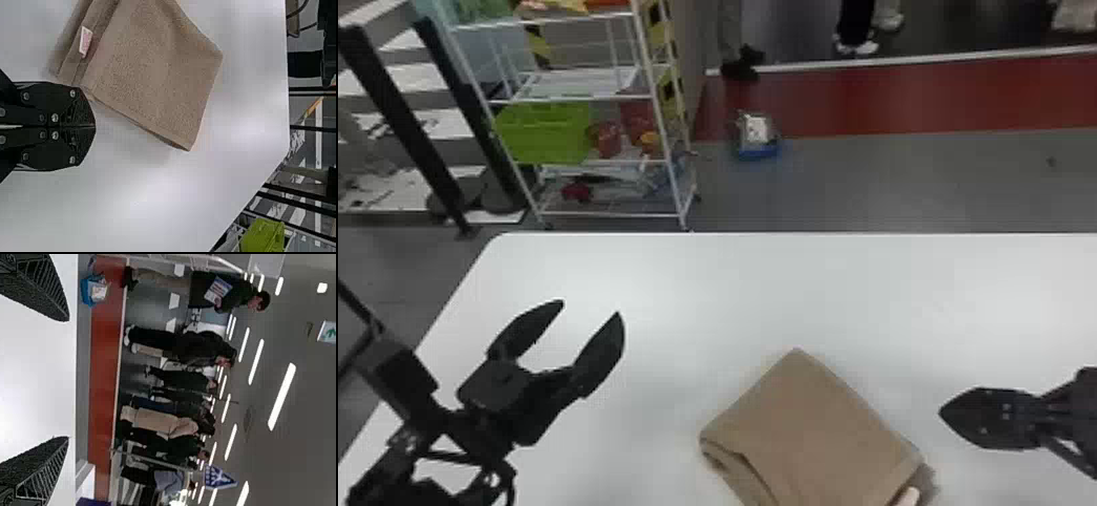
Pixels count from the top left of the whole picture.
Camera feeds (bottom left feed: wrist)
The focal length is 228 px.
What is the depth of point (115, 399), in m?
3.563
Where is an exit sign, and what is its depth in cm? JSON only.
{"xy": [332, 333], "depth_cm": 265.1}
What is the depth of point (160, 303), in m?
5.228
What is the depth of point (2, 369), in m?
0.328
